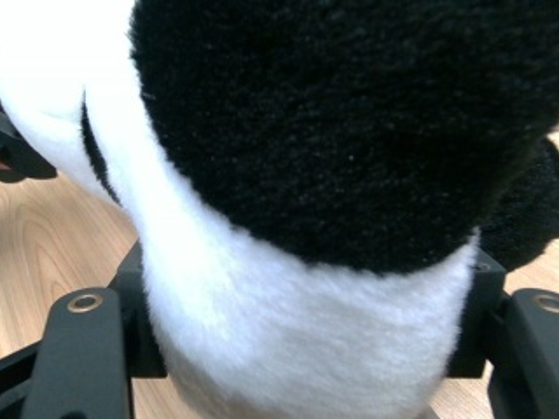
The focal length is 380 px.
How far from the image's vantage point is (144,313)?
0.247 feet

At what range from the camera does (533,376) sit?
0.061 m

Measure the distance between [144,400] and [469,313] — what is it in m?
0.196

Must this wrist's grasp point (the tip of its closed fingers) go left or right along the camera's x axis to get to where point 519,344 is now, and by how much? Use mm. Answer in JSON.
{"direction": "right", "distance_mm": 38}

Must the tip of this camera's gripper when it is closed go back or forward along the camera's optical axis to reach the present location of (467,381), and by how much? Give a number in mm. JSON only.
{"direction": "forward", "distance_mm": 84}

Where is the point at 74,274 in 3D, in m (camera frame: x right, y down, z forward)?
(-0.156, 0.050, 0.280)

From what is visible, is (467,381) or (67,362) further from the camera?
(467,381)

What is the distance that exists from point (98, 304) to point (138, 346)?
14mm

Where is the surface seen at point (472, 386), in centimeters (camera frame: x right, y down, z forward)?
(9.7, 8.9, 19.5)

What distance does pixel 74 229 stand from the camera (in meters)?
0.313

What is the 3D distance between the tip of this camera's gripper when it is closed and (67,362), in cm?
7.0

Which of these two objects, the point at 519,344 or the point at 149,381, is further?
the point at 149,381

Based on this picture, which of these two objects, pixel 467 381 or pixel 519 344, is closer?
pixel 519 344

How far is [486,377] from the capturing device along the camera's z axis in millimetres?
197

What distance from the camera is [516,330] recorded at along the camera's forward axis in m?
0.070

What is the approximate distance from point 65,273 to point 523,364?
299 mm

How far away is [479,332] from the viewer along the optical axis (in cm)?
8.1

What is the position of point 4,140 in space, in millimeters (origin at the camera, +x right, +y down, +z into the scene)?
(-114, -29, 151)

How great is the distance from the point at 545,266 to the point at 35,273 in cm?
35.4

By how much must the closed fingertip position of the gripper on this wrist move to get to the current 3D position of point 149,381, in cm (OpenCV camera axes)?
(-8.0, 9.5, 10.6)

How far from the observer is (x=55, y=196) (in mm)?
346

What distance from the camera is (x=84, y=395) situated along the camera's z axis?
0.159 ft

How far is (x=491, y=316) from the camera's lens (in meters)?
0.079

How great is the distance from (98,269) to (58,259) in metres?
0.042

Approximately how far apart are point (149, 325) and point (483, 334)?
69mm
